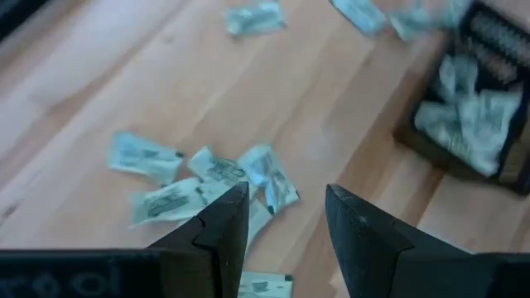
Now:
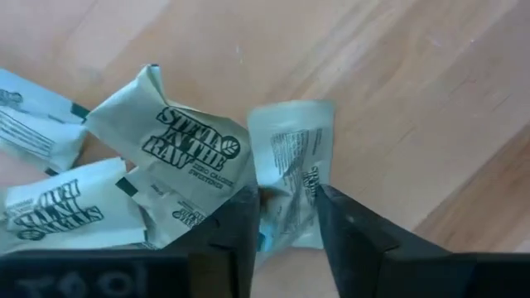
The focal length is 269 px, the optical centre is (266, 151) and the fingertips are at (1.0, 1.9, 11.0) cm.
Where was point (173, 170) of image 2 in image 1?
[217, 182]
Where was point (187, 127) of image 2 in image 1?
[222, 165]
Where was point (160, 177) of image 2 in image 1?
[212, 186]
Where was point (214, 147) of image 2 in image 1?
[233, 172]
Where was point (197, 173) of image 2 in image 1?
[227, 183]
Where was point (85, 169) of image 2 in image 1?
[181, 182]
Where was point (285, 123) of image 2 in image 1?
[254, 158]
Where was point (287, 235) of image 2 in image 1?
[280, 200]
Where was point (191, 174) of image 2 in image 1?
[224, 184]
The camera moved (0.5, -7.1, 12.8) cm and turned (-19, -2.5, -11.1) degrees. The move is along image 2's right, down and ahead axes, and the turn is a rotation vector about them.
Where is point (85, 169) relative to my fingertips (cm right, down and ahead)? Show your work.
Match in image 1: (181, 182)
Lens distortion: small
With the camera's turn undone = (181, 182) rotated by (19, 2.5, 11.1) degrees = (196, 76)
Disparity in x = 196 − 85 = 111 px
Pixels from centre = 196 − 266 = -70 px
Depth = (focal length × move right − pixels from centre × move ahead) / disparity = (269 × 0.5 − (-70) × 12.8) / 111 = (134.5 − (-896)) / 111 = 1030.5 / 111 = 9.3 cm
Right of the camera = (x − centre x) × depth / focal length = (85 − 266) × 9.3 / 269 = -6.3 cm
Down from the camera = (y − centre y) × depth / focal length = (169 − 151) × 9.3 / 269 = 0.6 cm
Offset = (right, down, depth) − fingertips = (-6.3, 0.6, 9.3) − (1.0, 1.9, 11.0) = (-7.3, -1.3, -1.7) cm
Between the fingers? no
